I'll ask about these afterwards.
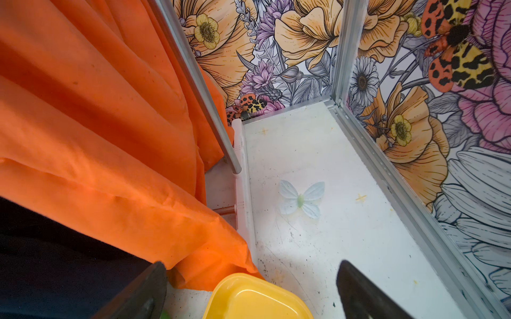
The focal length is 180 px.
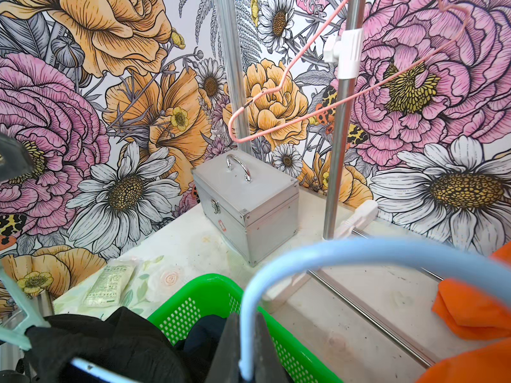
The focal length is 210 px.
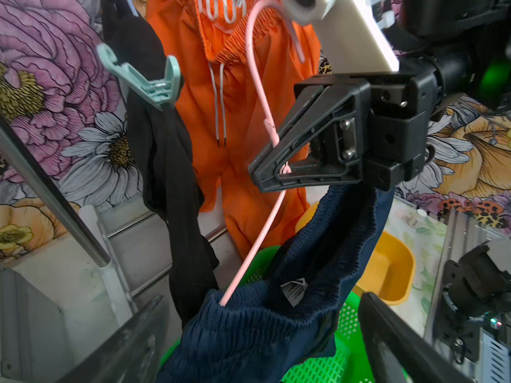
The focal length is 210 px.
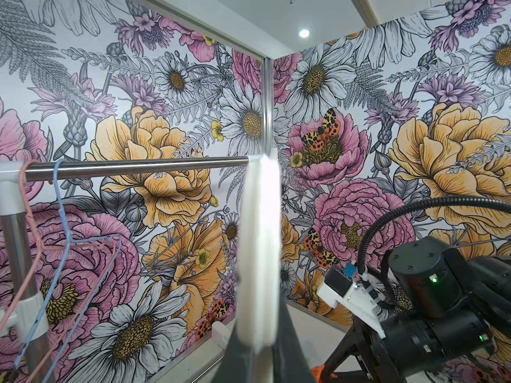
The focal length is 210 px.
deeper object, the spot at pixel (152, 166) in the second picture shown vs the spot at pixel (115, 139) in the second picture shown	spot at pixel (152, 166) in the second picture shown
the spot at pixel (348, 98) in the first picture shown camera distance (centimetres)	56
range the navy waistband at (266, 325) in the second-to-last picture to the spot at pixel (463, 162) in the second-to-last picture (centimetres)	73
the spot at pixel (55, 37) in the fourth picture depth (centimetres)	44
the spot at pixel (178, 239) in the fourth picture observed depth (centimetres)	67
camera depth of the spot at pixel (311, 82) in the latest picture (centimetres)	78
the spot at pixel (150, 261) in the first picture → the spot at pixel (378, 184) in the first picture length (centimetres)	44
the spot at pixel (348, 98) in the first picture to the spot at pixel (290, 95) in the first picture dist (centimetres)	18
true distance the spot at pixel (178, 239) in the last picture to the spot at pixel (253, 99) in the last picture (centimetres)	57
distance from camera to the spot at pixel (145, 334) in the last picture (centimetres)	62
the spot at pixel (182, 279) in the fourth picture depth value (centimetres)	69
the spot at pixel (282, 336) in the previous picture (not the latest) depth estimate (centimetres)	14
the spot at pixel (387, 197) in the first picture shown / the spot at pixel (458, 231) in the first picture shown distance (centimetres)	12
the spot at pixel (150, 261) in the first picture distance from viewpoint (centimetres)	22
